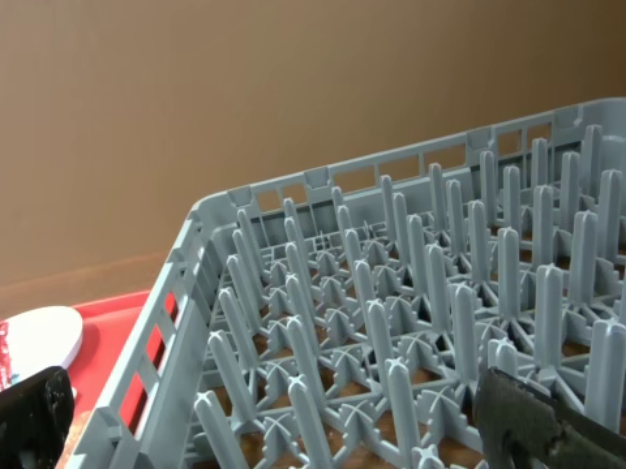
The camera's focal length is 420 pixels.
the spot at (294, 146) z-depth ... 57.9 cm
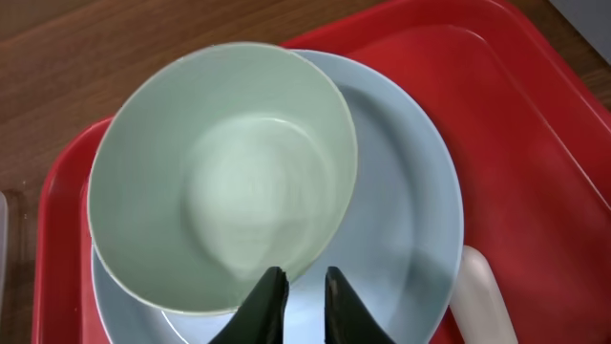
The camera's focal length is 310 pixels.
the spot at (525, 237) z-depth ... 13.9 cm
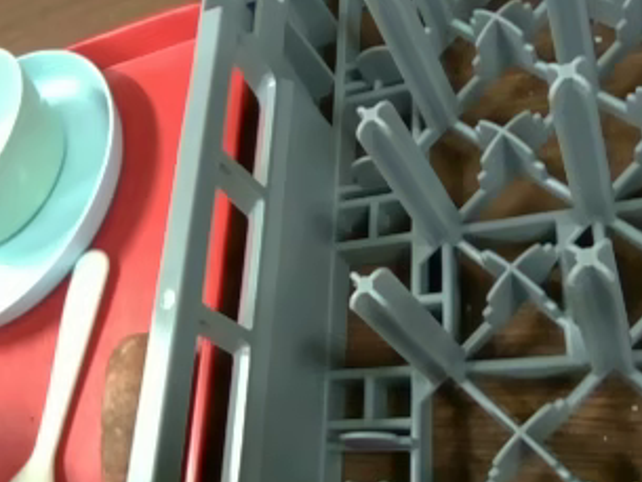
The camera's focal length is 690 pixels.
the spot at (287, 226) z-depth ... 24.6 cm
